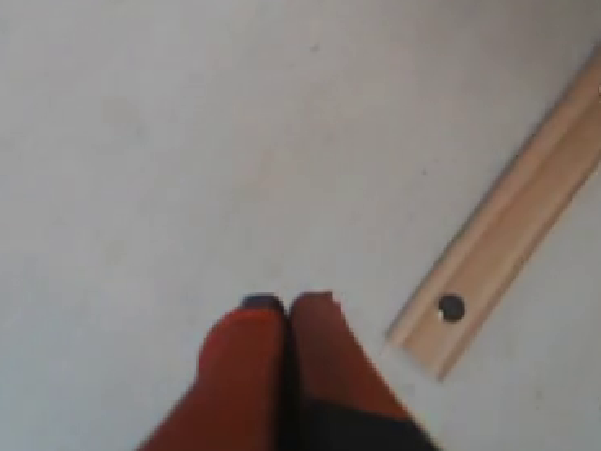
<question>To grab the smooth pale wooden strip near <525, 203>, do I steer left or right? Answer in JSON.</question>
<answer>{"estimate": "right"}</answer>
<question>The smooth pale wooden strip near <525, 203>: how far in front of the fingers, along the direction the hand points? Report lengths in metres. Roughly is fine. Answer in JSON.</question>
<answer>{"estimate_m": 0.11}</answer>
